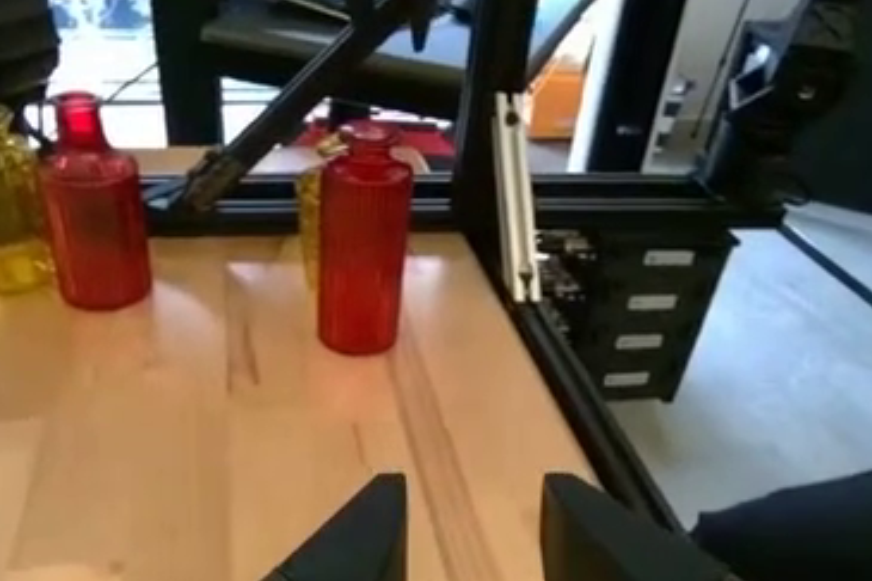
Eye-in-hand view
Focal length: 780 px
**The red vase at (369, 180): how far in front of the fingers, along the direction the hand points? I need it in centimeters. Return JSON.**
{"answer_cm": 33.1}

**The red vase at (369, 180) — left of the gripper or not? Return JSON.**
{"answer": true}

